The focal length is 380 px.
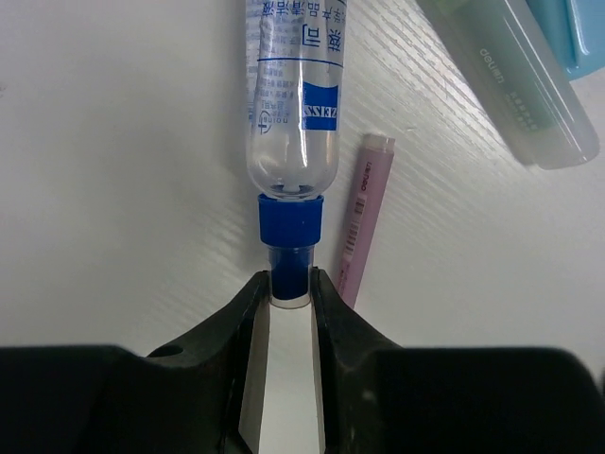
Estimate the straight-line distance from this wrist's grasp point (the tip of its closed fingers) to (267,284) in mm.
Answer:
15

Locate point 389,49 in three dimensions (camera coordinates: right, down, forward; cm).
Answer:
(3.1, -6.6, 13.6)

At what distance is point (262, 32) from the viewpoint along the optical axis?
0.113 metres

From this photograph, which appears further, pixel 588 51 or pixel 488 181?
pixel 488 181

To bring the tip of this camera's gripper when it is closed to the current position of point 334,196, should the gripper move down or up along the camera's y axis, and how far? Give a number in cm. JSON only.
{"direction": "up", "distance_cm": 3.3}

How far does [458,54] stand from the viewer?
0.137 meters

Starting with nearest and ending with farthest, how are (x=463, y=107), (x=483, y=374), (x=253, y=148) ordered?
(x=483, y=374) → (x=253, y=148) → (x=463, y=107)

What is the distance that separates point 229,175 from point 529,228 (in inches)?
5.18

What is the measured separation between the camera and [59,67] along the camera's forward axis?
0.134 m

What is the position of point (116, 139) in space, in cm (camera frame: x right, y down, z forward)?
(-7.2, -3.5, 14.3)

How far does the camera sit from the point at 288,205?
12.5 centimetres

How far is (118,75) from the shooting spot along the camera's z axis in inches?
5.33

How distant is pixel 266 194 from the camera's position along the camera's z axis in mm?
127

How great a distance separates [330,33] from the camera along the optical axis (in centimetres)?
11.3

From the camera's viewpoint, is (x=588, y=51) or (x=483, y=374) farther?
(x=588, y=51)

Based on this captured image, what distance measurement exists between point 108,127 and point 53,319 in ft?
0.308

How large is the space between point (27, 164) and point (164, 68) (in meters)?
0.067

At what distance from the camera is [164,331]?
17.4 cm

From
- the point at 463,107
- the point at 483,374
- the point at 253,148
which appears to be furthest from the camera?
the point at 463,107

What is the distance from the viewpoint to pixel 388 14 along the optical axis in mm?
132

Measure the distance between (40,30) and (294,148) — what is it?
10.0 centimetres

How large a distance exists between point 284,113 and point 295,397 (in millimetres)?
143

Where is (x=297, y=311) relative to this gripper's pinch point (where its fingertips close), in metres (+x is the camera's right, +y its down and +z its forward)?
(0.002, 0.018, 0.023)

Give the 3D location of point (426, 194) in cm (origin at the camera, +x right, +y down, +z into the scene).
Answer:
(5.1, -1.5, 15.6)

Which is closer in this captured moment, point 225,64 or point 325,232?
point 225,64

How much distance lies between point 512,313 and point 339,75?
0.139m

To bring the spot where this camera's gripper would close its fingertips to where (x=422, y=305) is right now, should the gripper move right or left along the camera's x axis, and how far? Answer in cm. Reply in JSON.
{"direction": "right", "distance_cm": 6.0}
